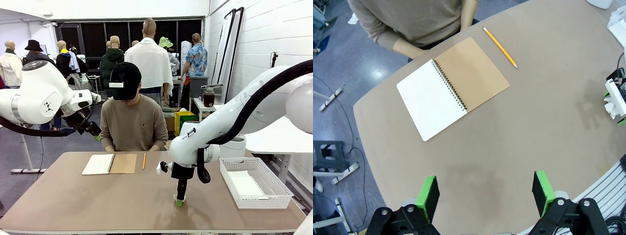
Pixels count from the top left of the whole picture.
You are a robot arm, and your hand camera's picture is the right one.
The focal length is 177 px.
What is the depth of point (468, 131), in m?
0.46
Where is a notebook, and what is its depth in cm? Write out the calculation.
Position in the image: (452, 85)
Edges: (408, 113), (489, 59)
Size in the image = sqrt((489 - 408)^2 + (113 - 59)^2) = 97 px
Real size: about 28.0 cm
Depth = focal length * real size / size in the image = 177 * 28.0 / 97 = 51.1 cm
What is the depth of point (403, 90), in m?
0.51
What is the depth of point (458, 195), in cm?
42.8
